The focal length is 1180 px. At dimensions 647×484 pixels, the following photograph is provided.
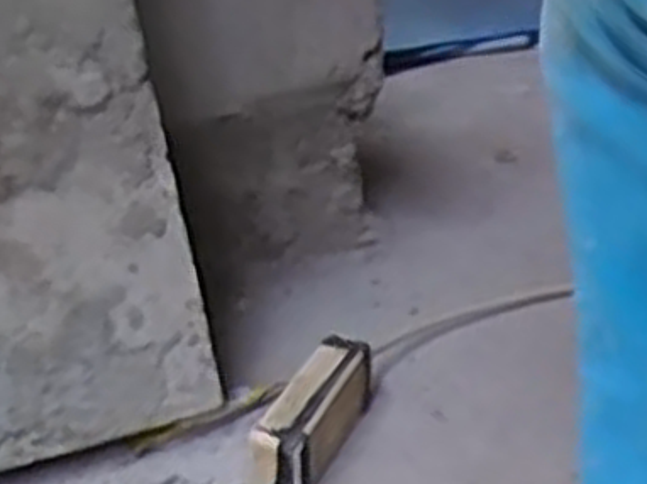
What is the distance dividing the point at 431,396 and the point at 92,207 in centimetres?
31.4

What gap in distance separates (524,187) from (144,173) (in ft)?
2.050

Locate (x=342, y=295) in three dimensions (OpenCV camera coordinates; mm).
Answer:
(20, 51, 1164)

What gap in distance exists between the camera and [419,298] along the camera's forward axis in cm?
114.6

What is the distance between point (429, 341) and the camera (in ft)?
3.491

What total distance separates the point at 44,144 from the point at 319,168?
1.258ft

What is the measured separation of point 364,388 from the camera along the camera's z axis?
3.118ft

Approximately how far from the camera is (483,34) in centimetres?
193.6

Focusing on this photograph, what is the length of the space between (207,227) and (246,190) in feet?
0.181

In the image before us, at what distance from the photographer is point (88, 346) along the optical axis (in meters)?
0.908

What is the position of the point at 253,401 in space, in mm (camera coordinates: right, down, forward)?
(-56, 129, 978)

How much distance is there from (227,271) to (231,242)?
29 millimetres

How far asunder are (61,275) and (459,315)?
38.3cm

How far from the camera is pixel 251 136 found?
3.847ft

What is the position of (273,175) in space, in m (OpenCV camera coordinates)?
(-0.050, -0.068, 1.200)

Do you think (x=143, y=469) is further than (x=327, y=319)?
No

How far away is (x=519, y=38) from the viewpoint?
195.3 centimetres

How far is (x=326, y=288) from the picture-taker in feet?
3.864

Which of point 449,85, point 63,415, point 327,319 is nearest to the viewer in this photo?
point 63,415

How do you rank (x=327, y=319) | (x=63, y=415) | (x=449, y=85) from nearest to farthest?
(x=63, y=415) → (x=327, y=319) → (x=449, y=85)

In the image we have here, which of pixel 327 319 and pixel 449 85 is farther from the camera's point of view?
pixel 449 85

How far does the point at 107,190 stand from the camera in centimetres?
90.8
